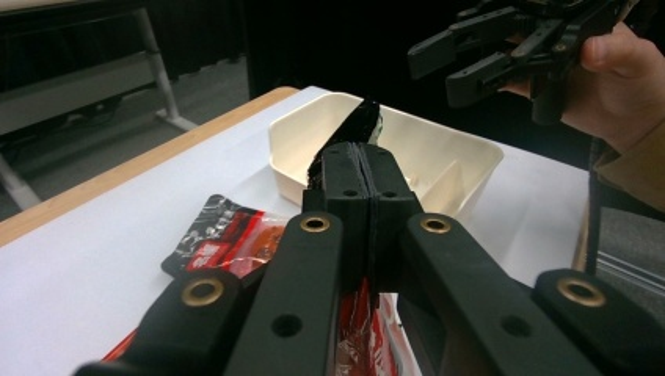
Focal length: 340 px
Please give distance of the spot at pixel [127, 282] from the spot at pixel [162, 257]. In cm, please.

3.8 cm

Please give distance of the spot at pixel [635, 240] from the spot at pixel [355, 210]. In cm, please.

167.1 cm

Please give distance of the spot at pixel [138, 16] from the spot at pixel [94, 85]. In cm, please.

37.9 cm

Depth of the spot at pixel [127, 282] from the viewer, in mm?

334 mm

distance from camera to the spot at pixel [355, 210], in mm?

87 mm

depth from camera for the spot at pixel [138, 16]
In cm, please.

153.5 cm

